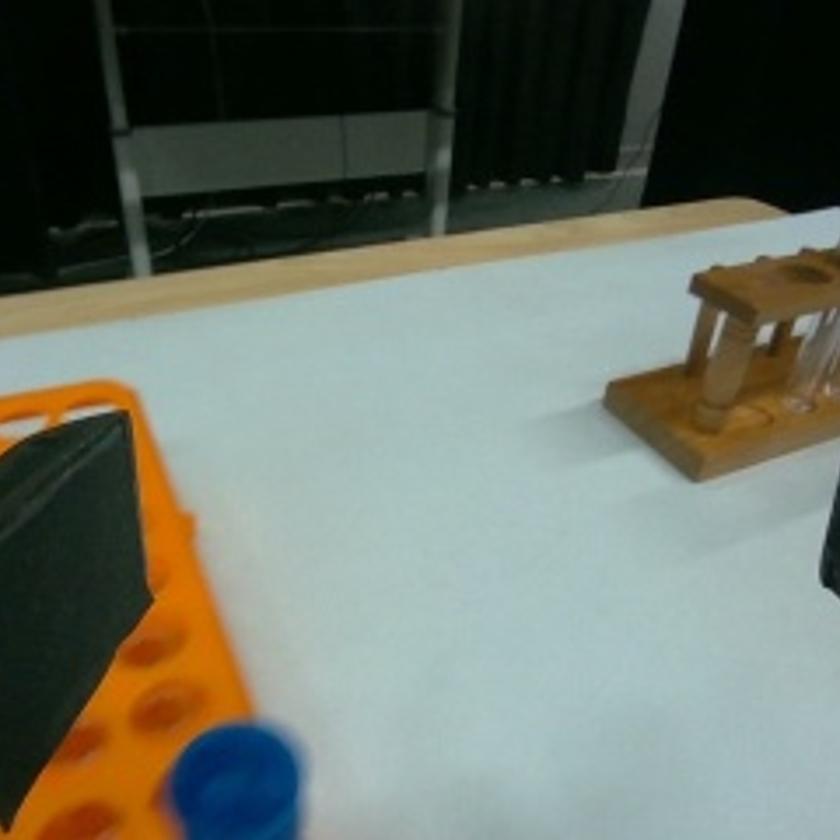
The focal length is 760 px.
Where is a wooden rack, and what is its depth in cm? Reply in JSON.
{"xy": [705, 411], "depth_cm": 33.5}
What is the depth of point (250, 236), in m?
2.156
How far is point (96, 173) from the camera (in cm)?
208.2
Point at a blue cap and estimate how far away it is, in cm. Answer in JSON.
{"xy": [236, 775], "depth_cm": 9.4}
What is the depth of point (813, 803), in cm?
21.5
